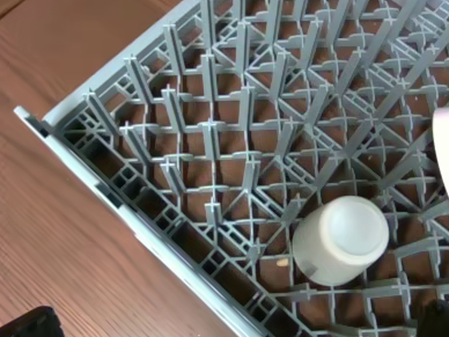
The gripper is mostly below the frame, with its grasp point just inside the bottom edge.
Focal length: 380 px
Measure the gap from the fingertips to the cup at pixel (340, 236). About 9 in straight-line.
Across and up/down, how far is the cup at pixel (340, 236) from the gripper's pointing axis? It's 3 in right and 4 in down.
